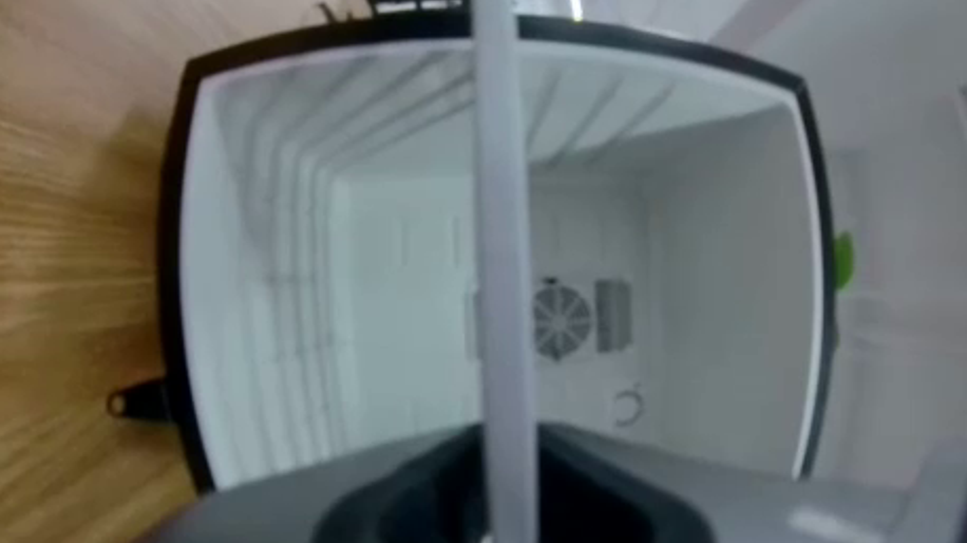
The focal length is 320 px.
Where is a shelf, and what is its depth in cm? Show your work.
Location: (501, 214)
Edges: (478, 288), (530, 286)
Span in the image = √((530 - 478)² + (288 - 286)²) = 52 px
Actual span ≈ 1.2 cm
Distance from the camera = focal length · actual span / span in the image = 320 · 1.2 / 52 = 7.4 cm
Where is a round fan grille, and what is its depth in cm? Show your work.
Location: (562, 317)
Edges: (562, 284), (562, 358)
Span in the image = 358 - 284 = 74 px
Actual span ≈ 8.5 cm
Distance from the camera = focal length · actual span / span in the image = 320 · 8.5 / 74 = 36.8 cm
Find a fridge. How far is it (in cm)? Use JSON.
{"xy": [243, 277], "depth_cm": 17.9}
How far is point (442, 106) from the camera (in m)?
0.204
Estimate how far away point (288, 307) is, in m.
0.231
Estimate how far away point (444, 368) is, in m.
0.340
